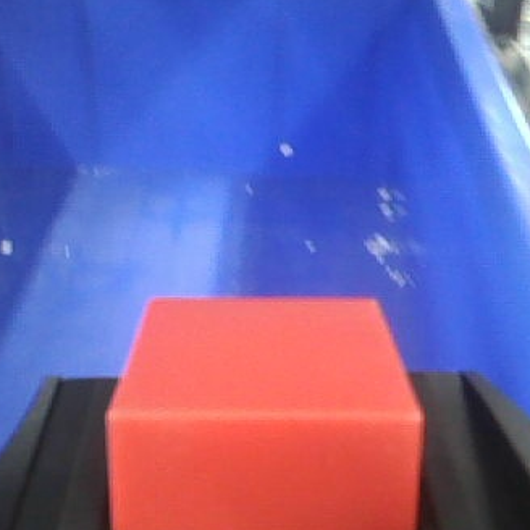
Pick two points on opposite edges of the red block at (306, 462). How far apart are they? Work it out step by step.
Actual size ≈ 3.2 cm
Edges: (110, 462), (419, 462)
Size in pixels = 419 - 110 = 309 px
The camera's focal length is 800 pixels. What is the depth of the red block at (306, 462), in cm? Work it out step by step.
Depth = focal length * actual size / size in pixels = 800 * 3.2 / 309 = 8.3 cm
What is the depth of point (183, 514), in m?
0.083
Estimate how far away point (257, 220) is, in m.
0.561
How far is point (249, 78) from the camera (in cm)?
56.6
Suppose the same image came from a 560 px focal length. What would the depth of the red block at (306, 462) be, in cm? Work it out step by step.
Depth = focal length * actual size / size in pixels = 560 * 3.2 / 309 = 5.8 cm
